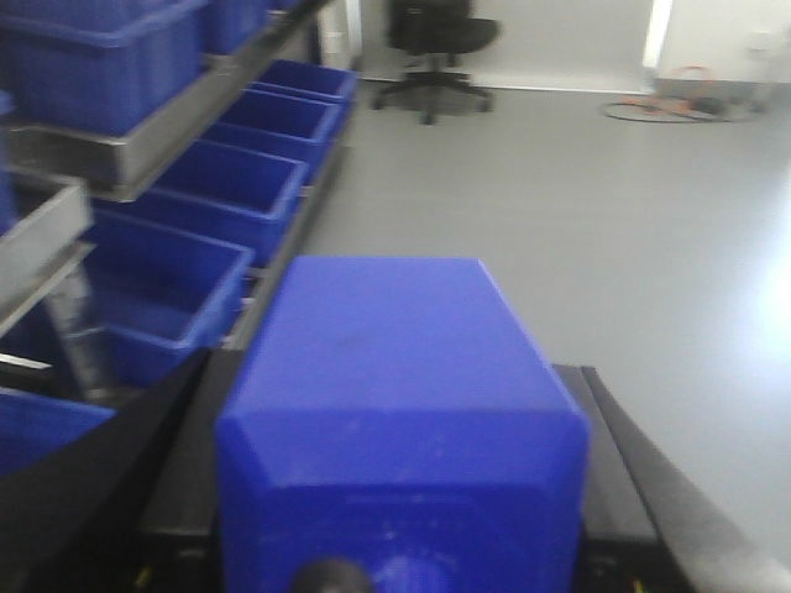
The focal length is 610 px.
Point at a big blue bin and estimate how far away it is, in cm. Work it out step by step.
Position in the image: (402, 437)
Edge pixels: (216, 424), (586, 424)
Apparent size = 586 - 216 = 370 px
Actual size ≈ 4.3 cm
Distance from the camera = focal length * actual size / apparent size = 610 * 4.3 / 370 = 7.1 cm
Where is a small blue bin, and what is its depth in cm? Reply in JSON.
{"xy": [78, 77], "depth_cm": 85.8}
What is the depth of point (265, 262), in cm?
154.5
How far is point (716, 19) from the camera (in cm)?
308.9
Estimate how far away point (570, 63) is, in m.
3.368
